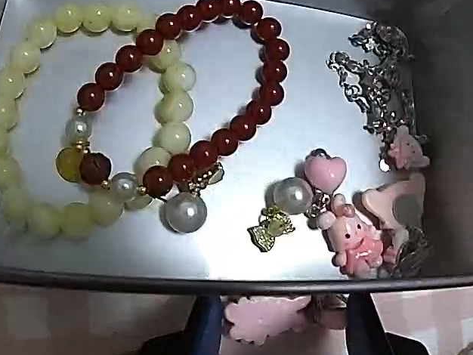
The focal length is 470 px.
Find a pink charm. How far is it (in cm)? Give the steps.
Pixel: (355, 239)
Edge pixels: (321, 213), (378, 267)
Size in pixels = √((378 − 321)² + (267 − 213)²) = 79 px
Physical size ≈ 2.4 cm
Depth = focal length × physical size / size in pixels = 470 × 2.4 / 79 = 14.3 cm
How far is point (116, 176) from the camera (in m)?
0.112
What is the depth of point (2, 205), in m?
0.110
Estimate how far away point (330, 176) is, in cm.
13.6
